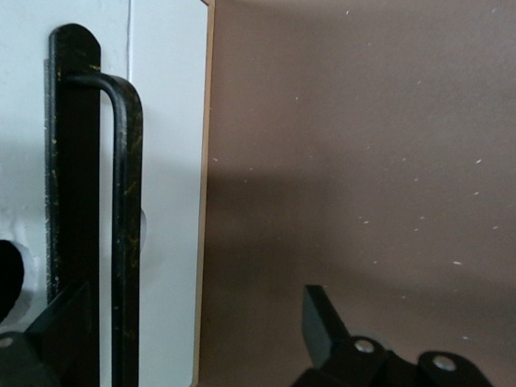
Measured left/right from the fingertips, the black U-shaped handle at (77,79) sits 1.9 in left.
